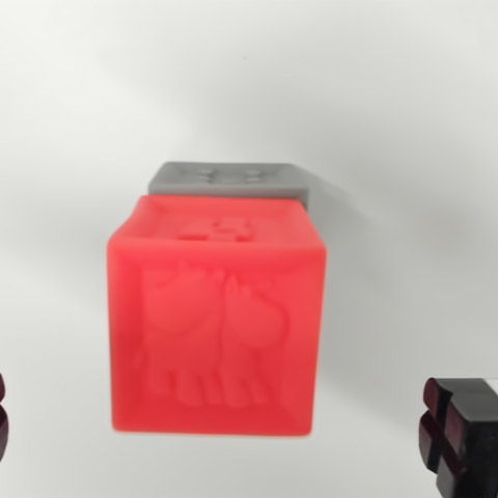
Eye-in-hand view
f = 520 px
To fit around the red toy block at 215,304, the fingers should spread 5.4 cm.
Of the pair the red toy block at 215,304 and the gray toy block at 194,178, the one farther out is the gray toy block.
